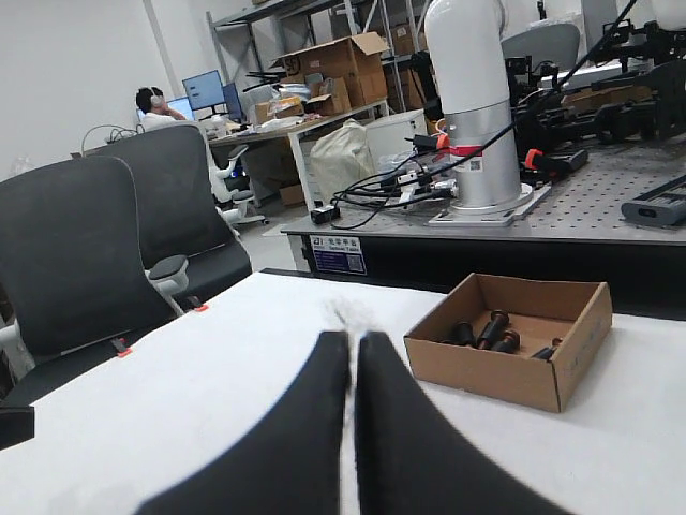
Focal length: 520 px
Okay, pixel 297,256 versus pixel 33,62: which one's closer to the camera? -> pixel 297,256
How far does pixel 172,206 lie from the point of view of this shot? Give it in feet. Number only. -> 7.0
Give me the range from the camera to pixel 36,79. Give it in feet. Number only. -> 12.6
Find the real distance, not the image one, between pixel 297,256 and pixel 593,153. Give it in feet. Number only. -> 1.9
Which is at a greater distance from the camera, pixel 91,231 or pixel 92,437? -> pixel 91,231
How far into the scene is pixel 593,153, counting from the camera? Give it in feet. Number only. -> 3.1
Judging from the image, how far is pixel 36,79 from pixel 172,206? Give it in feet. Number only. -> 8.2
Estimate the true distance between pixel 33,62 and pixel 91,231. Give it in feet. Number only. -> 9.6
